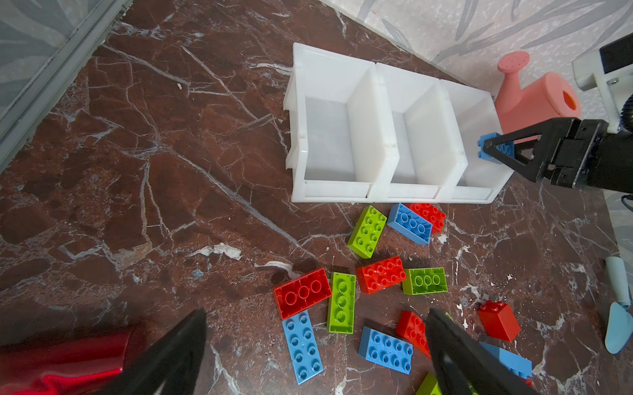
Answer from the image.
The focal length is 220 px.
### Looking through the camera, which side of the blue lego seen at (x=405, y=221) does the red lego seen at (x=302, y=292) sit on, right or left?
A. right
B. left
B. left

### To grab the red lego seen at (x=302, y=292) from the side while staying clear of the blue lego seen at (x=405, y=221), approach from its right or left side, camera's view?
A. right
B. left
B. left

